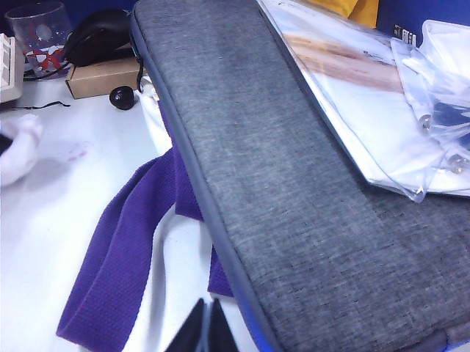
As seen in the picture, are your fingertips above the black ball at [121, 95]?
No.
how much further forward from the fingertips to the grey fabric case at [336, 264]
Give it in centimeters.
The grey fabric case at [336, 264] is 4.1 cm ahead.
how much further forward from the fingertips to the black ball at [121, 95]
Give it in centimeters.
The black ball at [121, 95] is 33.6 cm ahead.
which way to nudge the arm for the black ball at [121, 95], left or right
Left, judging by the image.
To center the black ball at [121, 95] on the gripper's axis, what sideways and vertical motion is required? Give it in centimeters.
To line the gripper up with the black ball at [121, 95] in its own frame, it should move 14.2 cm left and 5.0 cm down.
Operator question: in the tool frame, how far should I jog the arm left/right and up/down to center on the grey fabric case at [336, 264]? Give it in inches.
The alignment correction needed for the grey fabric case at [336, 264] in the gripper's own frame is 2.0 in right and 1.0 in down.
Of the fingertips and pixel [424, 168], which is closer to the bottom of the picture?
The fingertips are nearer the bottom of the picture than pixel [424, 168].
